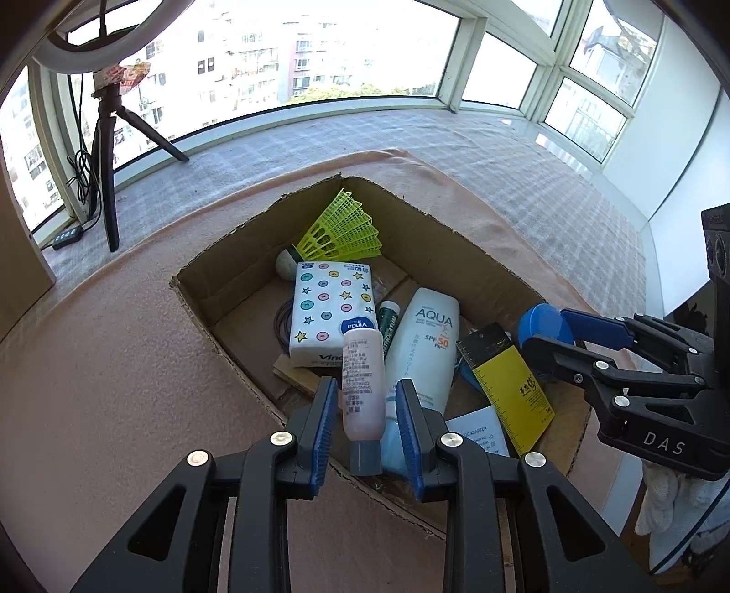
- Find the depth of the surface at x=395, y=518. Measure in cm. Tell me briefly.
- From the viewpoint of this photo, the surface at x=395, y=518 is 14.6 cm away.
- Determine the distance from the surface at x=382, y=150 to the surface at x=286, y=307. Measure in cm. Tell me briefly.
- The surface at x=382, y=150 and the surface at x=286, y=307 are 30.8 cm apart.
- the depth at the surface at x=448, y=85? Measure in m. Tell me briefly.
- From the lens, the surface at x=448, y=85 is about 0.579 m away.
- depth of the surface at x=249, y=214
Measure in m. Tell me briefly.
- In this image, the depth of the surface at x=249, y=214 is roughly 0.269 m.
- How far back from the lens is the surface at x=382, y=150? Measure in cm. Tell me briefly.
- Along the camera's viewing axis, the surface at x=382, y=150 is 37.9 cm out.
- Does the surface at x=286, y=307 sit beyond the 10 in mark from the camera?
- no
